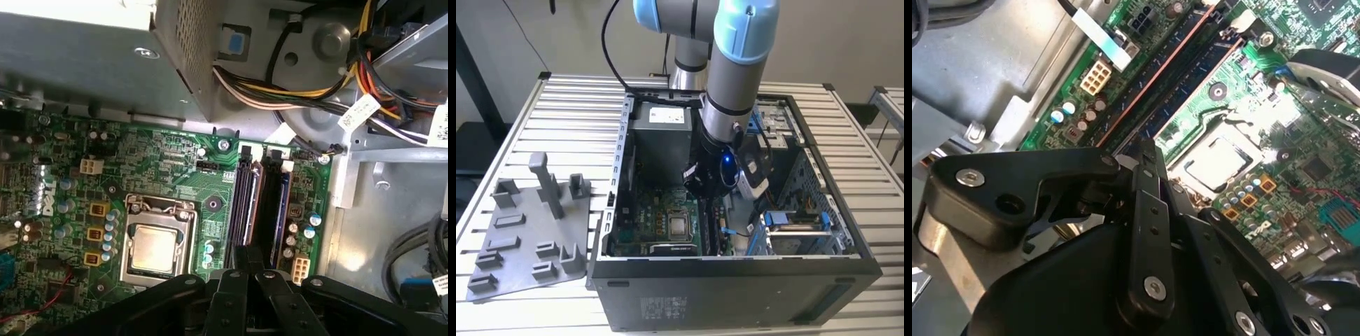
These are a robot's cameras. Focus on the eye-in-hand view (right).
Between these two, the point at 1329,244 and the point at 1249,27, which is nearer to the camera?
the point at 1249,27

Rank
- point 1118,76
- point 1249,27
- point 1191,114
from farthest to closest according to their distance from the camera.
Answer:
point 1191,114 → point 1118,76 → point 1249,27

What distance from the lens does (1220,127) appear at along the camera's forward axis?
18.7cm

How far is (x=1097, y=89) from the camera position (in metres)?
0.164

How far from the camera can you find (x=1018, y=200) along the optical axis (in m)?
0.072

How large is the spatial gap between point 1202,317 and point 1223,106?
0.145 metres

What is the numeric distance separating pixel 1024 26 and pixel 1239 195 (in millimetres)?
192

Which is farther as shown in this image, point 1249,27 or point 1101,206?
point 1249,27

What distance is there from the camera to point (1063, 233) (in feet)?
0.756

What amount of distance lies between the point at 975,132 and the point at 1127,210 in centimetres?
12.7

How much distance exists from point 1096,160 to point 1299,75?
120 millimetres

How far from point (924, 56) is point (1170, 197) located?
0.184m

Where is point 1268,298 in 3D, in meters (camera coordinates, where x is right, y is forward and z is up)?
(0.041, 0.085, -0.040)

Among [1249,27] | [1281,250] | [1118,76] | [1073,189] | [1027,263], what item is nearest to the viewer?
[1027,263]

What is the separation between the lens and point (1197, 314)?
6.9 cm

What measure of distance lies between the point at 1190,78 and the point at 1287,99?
0.239ft

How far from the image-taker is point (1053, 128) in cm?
18.9

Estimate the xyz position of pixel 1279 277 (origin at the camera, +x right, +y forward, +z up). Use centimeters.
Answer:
(4.9, 9.3, -3.7)

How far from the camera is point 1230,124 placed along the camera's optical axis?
0.187 meters

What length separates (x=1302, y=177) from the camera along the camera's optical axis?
0.707ft

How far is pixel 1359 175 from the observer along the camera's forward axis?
216mm

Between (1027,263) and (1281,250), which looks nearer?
(1027,263)

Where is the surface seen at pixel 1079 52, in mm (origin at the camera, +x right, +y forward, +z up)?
(-35, 172, 72)
